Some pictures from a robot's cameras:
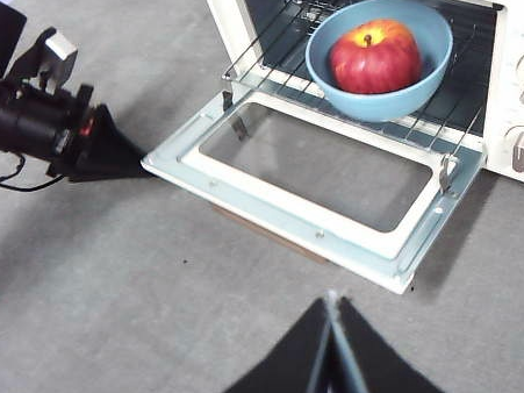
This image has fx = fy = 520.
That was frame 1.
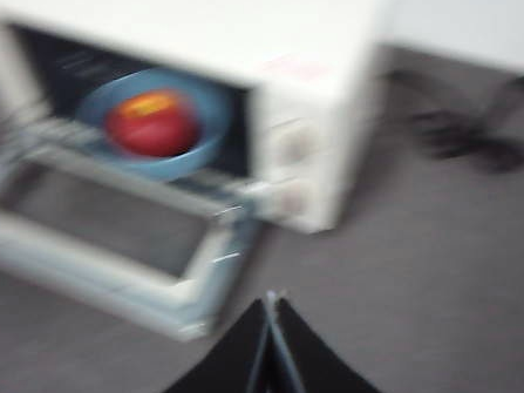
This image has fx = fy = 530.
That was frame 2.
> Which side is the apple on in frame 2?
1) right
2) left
2
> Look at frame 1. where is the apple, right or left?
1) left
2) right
2
